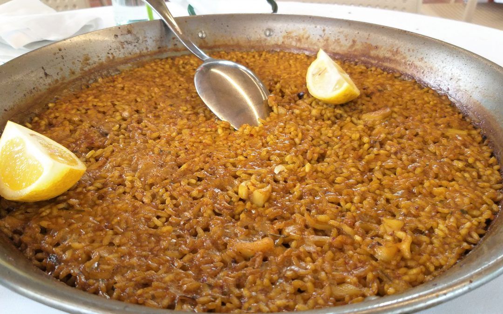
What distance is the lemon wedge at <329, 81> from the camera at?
approximately 52.6 cm
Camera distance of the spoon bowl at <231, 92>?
approximately 55.4 cm
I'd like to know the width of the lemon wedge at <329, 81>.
approximately 3.9 cm
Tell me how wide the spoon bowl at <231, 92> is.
approximately 5.7 cm
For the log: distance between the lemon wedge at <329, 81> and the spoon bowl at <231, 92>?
approximately 10.2 cm
